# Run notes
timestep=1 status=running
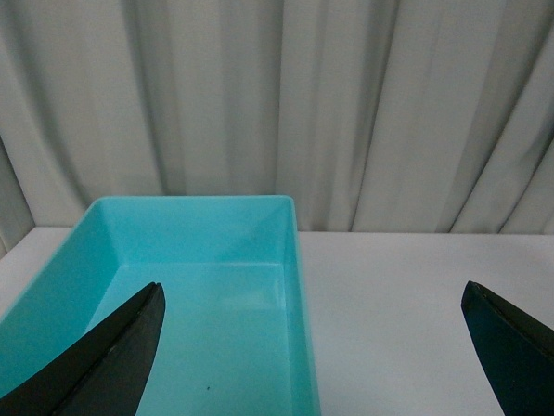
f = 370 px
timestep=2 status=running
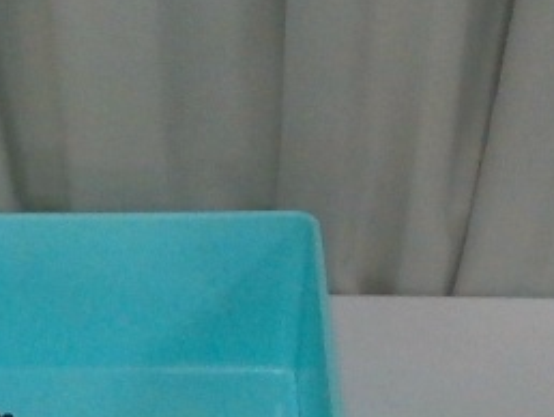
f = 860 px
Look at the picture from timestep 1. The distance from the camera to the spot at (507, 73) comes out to 443 mm.
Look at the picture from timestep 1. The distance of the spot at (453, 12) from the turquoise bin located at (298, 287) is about 330 mm.
